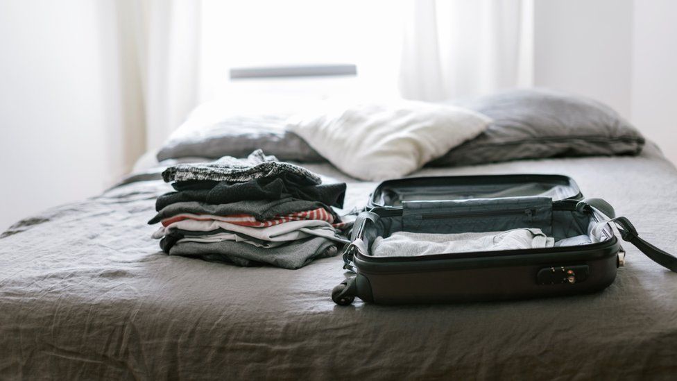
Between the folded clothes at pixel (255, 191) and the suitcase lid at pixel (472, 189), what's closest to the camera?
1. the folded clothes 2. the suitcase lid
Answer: 1.
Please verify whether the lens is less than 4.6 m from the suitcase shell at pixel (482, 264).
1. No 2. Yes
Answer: 2.
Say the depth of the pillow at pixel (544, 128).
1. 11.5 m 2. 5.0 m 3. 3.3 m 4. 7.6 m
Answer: 3.
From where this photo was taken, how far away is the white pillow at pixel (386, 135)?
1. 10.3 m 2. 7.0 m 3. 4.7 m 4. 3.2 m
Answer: 4.
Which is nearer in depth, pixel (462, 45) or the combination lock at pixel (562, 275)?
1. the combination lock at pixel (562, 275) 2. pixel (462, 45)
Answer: 1.
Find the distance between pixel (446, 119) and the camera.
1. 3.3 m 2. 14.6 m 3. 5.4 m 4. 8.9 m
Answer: 1.
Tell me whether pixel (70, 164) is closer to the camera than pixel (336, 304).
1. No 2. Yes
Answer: 1.
